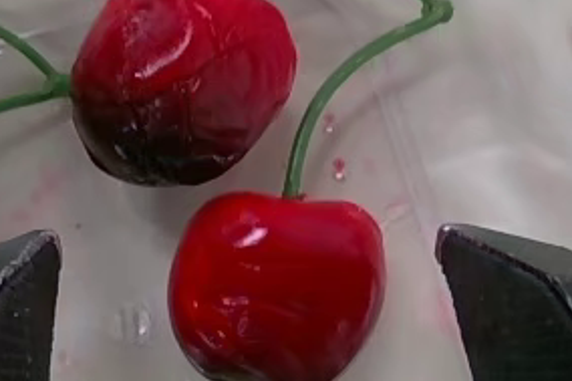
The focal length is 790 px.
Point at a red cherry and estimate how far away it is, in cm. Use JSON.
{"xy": [186, 61], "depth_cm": 10.9}
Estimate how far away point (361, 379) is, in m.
0.124
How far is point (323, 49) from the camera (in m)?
0.133
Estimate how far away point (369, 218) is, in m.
0.117
